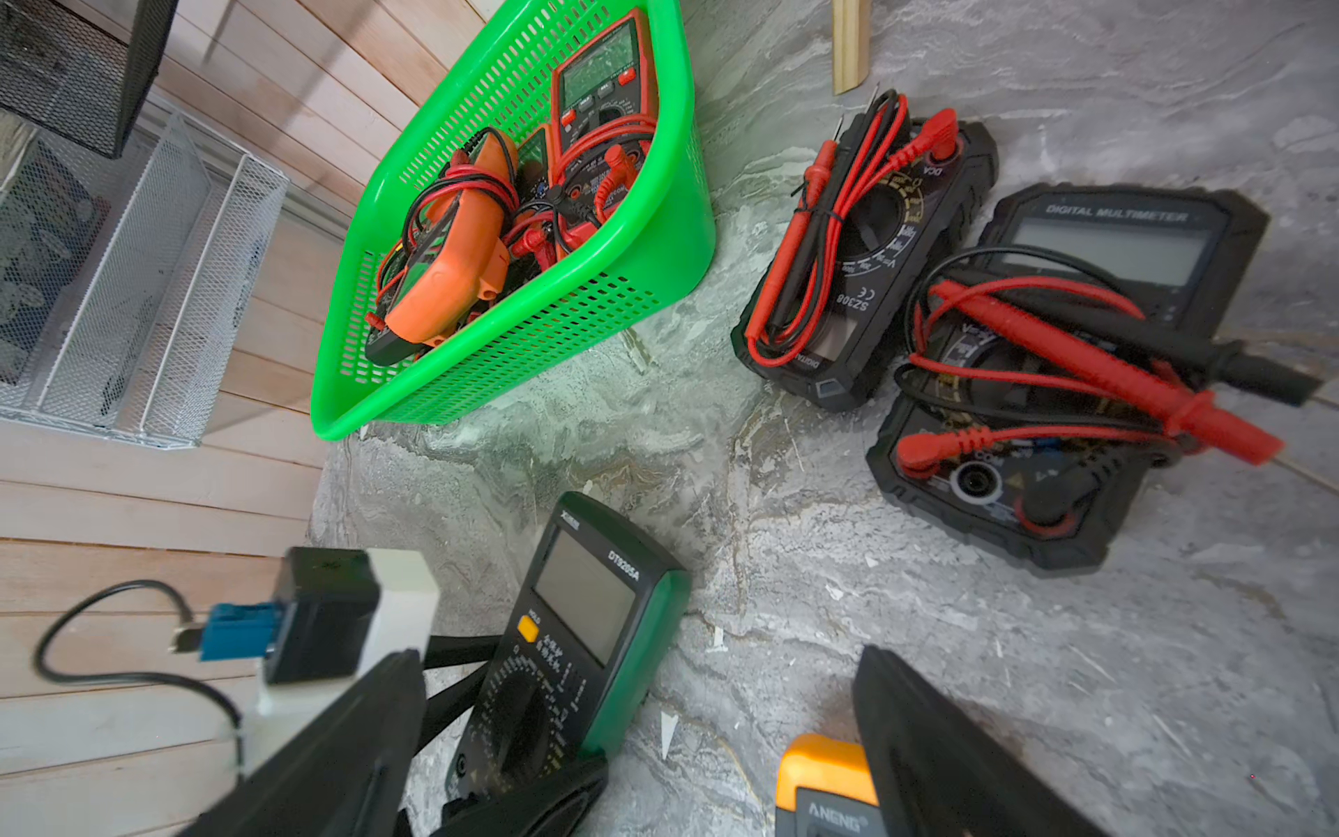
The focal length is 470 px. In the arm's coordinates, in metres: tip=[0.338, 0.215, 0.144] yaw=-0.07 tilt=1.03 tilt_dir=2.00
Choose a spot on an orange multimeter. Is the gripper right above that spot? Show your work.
Orange multimeter: pixel (825, 786)
Where the gripper would land: (850, 652)
Error right in the image ≈ -0.005 m
Error up in the image ≈ -0.037 m
Image right, in the arm's axes = (cos(yaw), sin(yaw)) = (cos(-0.07), sin(-0.07)) = (0.998, -0.070)
Image up, in the arm's axes = (-sin(yaw), cos(yaw)) = (0.070, 0.998)
Move = error right × image right + error up × image up = -0.005 × (0.998, -0.070) + (-0.037) × (0.070, 0.998) = (-0.008, -0.037) m
Target = tip + move = (0.338, 0.215) + (-0.008, -0.037) = (0.330, 0.178) m
Distance to move = √((-0.008)² + (-0.037)²) = 0.038 m
Lined up (within 0.02 m)? 0.038 ≥ 0.02, so no
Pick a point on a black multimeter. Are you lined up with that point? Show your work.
Black multimeter: pixel (1174, 242)
Where the gripper would land: (850, 652)
Error right in the image ≈ 0.121 m
Error up in the image ≈ 0.110 m
Image right, in the arm's axes = (cos(yaw), sin(yaw)) = (cos(-0.07), sin(-0.07)) = (0.998, -0.070)
Image up, in the arm's axes = (-sin(yaw), cos(yaw)) = (0.070, 0.998)
Move = error right × image right + error up × image up = 0.121 × (0.998, -0.070) + 0.110 × (0.070, 0.998) = (0.128, 0.101) m
Target = tip + move = (0.338, 0.215) + (0.128, 0.101) = (0.466, 0.316) m
Distance to move = √(0.128² + 0.101²) = 0.163 m
Lined up (within 0.02 m)? 0.163 ≥ 0.02, so no
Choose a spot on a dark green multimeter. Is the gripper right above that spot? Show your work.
Dark green multimeter: pixel (602, 600)
Where the gripper would land: (850, 652)
Error right in the image ≈ -0.091 m
Error up in the image ≈ 0.018 m
Image right, in the arm's axes = (cos(yaw), sin(yaw)) = (cos(-0.07), sin(-0.07)) = (0.998, -0.070)
Image up, in the arm's axes = (-sin(yaw), cos(yaw)) = (0.070, 0.998)
Move = error right × image right + error up × image up = -0.091 × (0.998, -0.070) + 0.018 × (0.070, 0.998) = (-0.090, 0.024) m
Target = tip + move = (0.338, 0.215) + (-0.090, 0.024) = (0.248, 0.239) m
Distance to move = √((-0.090)² + 0.024²) = 0.093 m
Lined up (within 0.02 m)? 0.093 ≥ 0.02, so no
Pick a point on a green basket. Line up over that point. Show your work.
Green basket: pixel (644, 259)
Where the gripper would land: (850, 652)
Error right in the image ≈ -0.059 m
Error up in the image ≈ 0.173 m
Image right, in the arm's axes = (cos(yaw), sin(yaw)) = (cos(-0.07), sin(-0.07)) = (0.998, -0.070)
Image up, in the arm's axes = (-sin(yaw), cos(yaw)) = (0.070, 0.998)
Move = error right × image right + error up × image up = -0.059 × (0.998, -0.070) + 0.173 × (0.070, 0.998) = (-0.047, 0.177) m
Target = tip + move = (0.338, 0.215) + (-0.047, 0.177) = (0.291, 0.392) m
Distance to move = √((-0.047)² + 0.177²) = 0.183 m
Lined up before the move (within 0.02 m)? 0.183 ≥ 0.02, so no
